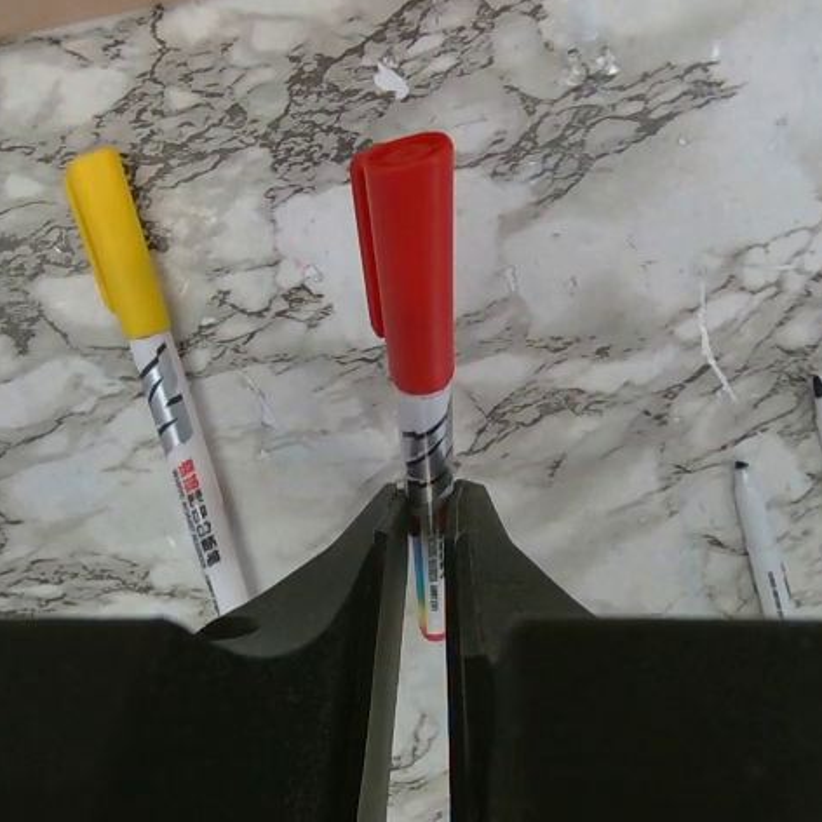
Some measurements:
Next, the distance between the red cap near <404, 176> and the yellow cap near <98, 190>. [metres] Number only.
0.10
real length of the yellow cap near <98, 190>? [metres] Number only.
0.04
Of the yellow cap near <98, 190> and the red cap near <404, 176>, which one is farther from the camera?
yellow cap
